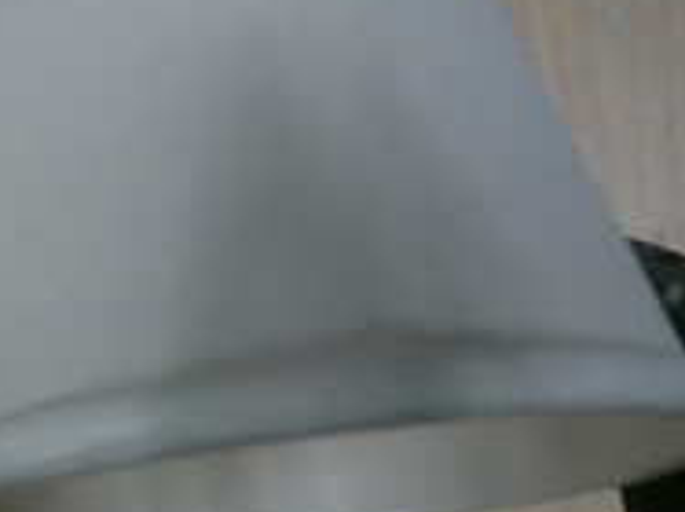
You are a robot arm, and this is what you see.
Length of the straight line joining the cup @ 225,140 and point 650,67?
0.156 metres.
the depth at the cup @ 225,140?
0.050 metres.
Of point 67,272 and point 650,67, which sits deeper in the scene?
Point 650,67.
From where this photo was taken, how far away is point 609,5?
0.181 metres.
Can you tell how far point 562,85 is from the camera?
0.183 metres.
